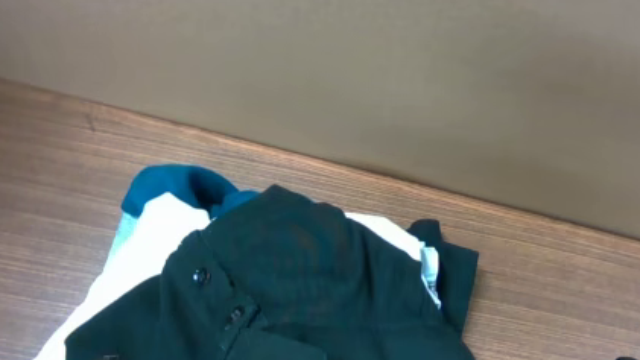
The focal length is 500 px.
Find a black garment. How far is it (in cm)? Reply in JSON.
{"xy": [291, 350], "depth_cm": 25.0}
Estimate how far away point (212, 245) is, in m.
0.309
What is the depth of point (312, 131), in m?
0.456
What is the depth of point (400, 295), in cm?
30.4
